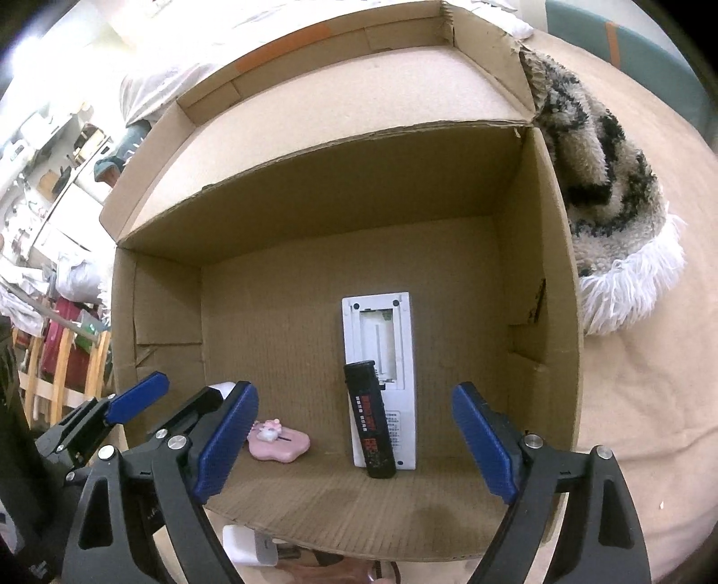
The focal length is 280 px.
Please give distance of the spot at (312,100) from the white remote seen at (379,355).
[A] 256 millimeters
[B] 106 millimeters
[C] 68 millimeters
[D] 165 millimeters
[D]
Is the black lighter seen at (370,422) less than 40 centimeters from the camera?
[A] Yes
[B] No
[A]
